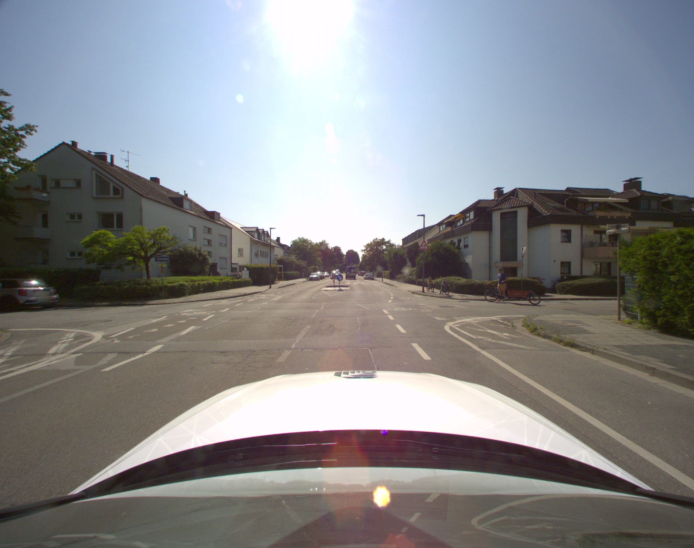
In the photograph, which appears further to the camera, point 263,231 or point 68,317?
point 263,231

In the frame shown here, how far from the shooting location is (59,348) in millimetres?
5437

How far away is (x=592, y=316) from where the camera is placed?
27.2 feet

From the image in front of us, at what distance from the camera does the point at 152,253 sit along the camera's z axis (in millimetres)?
18741

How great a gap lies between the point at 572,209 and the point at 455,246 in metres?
10.5

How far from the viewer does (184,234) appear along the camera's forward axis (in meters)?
25.9

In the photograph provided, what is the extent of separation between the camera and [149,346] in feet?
18.3

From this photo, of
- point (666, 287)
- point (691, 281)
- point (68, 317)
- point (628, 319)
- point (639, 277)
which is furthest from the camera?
point (68, 317)

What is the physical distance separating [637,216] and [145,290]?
3913cm

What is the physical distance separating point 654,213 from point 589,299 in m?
18.0

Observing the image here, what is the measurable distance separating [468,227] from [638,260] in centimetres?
2142

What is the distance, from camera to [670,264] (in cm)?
592

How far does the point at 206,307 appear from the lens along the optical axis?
1212 centimetres

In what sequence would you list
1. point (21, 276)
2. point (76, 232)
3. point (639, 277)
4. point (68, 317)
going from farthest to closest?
point (76, 232), point (21, 276), point (68, 317), point (639, 277)

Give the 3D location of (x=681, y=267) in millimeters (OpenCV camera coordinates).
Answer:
(7255, -98, 5715)

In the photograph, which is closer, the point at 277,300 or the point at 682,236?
the point at 682,236

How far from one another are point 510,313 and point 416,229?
141ft

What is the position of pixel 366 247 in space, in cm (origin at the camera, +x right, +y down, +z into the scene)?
(386, -672, 6980)

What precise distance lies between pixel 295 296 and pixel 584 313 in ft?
46.2

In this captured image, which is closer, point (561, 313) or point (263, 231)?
point (561, 313)

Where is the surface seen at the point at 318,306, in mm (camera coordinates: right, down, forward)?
(-1472, 1480, 11568)

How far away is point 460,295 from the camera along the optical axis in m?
16.1

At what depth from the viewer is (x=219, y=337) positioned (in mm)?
6218
